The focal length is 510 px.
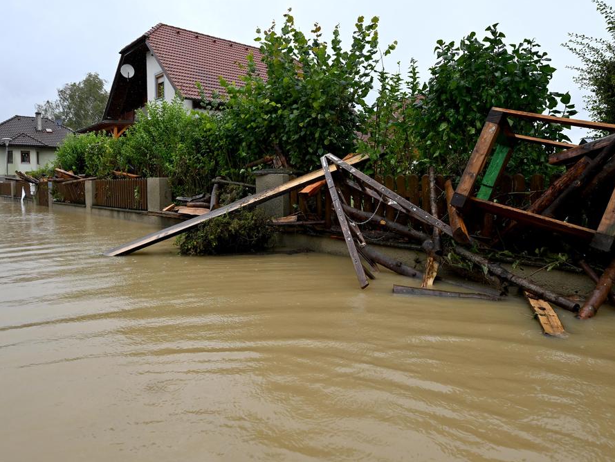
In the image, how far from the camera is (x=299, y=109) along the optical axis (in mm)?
7561

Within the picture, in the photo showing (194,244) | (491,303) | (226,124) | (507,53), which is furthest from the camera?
(226,124)

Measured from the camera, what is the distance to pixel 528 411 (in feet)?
7.18

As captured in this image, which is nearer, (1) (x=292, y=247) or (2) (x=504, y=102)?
(2) (x=504, y=102)

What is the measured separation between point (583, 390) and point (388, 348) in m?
0.96

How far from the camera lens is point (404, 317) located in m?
3.58

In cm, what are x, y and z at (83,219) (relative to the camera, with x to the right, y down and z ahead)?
(-573, -28, 1287)

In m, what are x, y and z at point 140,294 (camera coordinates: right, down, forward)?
(-1.40, 0.53, 4.26)

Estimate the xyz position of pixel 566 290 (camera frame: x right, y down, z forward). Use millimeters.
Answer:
(2029, 468, 4155)

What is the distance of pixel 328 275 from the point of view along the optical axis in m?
5.10

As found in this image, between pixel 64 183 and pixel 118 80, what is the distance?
11735 mm

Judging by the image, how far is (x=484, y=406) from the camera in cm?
222

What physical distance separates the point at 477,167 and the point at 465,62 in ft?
5.16

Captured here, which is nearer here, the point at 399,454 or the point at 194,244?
the point at 399,454

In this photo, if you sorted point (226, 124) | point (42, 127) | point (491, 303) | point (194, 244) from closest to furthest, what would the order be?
1. point (491, 303)
2. point (194, 244)
3. point (226, 124)
4. point (42, 127)

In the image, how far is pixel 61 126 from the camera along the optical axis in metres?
54.8

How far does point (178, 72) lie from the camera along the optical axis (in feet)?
72.6

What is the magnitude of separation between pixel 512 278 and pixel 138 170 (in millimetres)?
10875

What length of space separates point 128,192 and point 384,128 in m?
8.17

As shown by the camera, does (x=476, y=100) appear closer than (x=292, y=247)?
Yes

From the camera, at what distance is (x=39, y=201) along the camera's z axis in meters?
21.8

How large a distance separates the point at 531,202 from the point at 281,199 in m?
3.42

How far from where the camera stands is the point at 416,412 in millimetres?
2150
